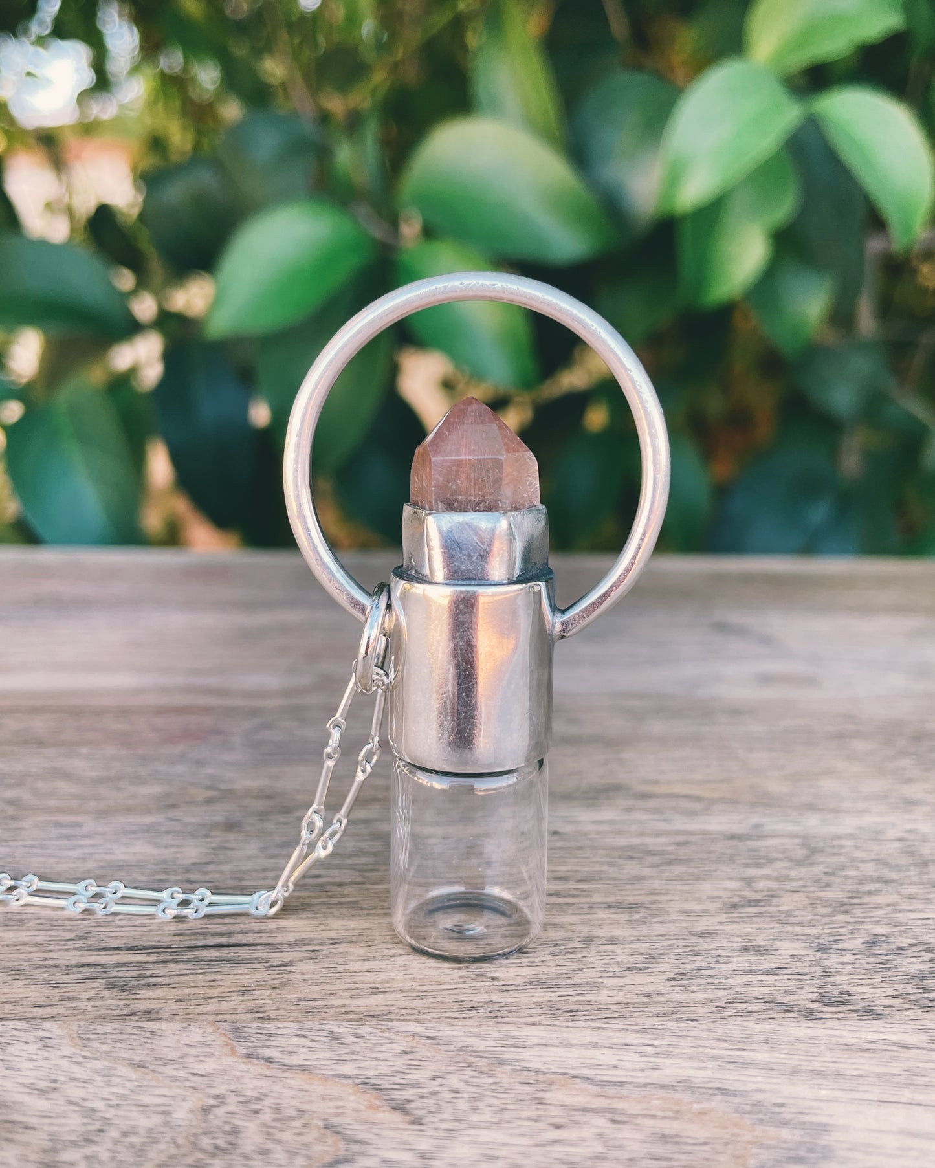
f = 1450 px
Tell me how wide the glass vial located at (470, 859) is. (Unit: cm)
1.7
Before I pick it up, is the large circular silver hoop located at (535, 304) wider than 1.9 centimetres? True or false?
True
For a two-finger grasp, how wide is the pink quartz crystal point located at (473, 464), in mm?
12
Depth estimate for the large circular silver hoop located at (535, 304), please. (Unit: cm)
14.0
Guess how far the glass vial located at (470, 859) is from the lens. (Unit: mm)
158
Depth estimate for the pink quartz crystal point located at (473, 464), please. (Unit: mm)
143
